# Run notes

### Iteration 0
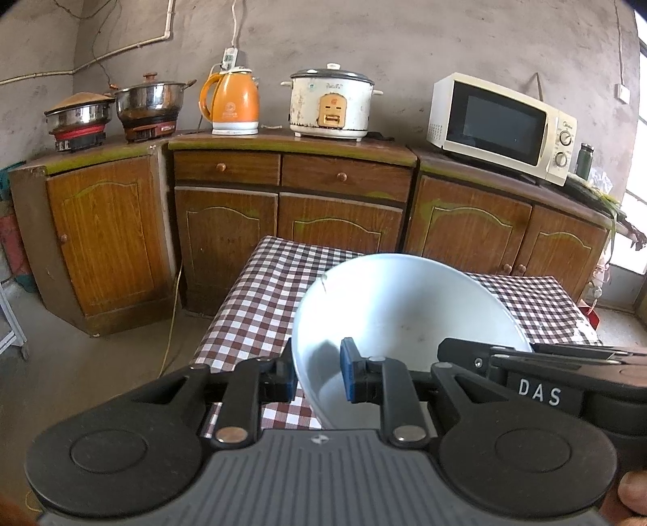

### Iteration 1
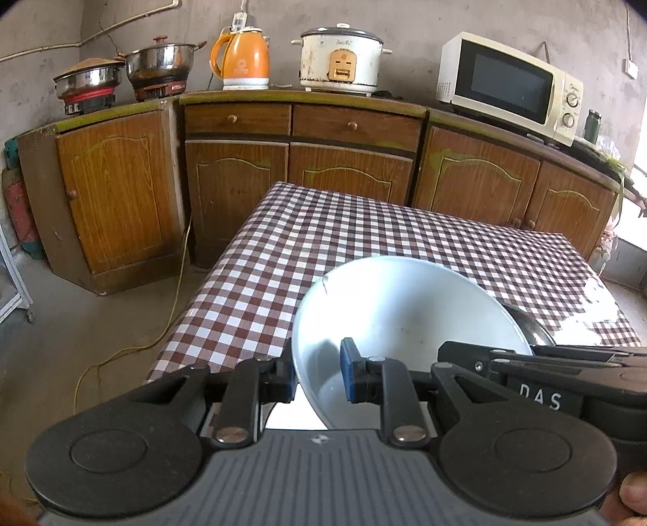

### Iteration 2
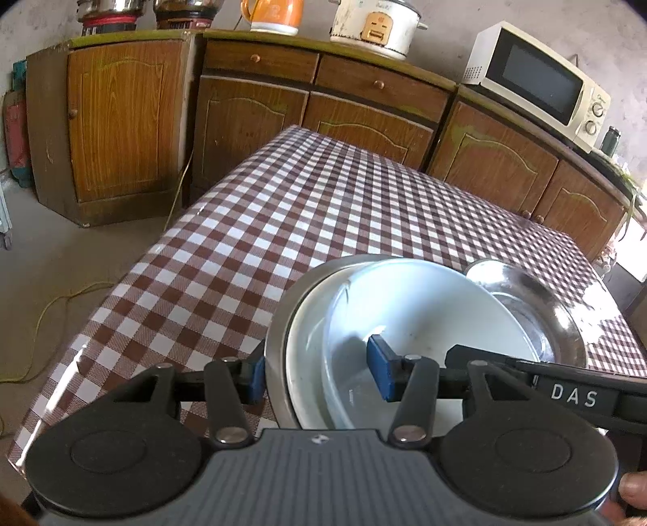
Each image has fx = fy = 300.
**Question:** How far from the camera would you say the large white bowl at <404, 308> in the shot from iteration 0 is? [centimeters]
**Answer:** 17.9 cm

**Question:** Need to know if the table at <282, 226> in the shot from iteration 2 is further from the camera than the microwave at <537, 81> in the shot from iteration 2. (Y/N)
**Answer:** N

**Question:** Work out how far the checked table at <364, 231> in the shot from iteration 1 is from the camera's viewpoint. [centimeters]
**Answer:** 59.3 cm

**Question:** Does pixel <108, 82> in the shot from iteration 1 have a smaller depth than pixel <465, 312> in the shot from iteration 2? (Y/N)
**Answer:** N

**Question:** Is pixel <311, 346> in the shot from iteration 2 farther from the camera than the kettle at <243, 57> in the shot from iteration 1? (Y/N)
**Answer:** N

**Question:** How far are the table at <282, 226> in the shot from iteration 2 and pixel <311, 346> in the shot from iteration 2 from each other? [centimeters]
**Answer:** 24.8 cm

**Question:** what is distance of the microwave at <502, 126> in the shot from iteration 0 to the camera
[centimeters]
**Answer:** 69.6 cm

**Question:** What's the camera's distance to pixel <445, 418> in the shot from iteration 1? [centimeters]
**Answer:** 7.2 cm

